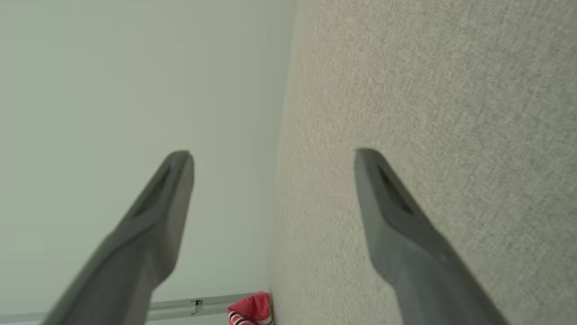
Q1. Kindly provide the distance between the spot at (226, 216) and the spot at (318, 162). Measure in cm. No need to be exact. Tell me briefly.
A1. Close to 75 centimeters.

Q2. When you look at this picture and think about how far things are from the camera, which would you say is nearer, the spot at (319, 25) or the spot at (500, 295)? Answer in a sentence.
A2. The spot at (500, 295) is nearer.

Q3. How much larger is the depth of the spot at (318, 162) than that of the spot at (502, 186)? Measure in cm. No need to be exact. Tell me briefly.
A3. Around 19 centimeters deeper.

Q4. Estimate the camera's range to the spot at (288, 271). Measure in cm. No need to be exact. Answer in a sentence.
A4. That's 48 centimeters.

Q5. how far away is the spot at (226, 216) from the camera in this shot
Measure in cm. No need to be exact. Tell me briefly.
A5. About 105 centimeters.

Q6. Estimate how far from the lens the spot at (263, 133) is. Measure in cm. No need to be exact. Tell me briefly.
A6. Maybe 91 centimeters.

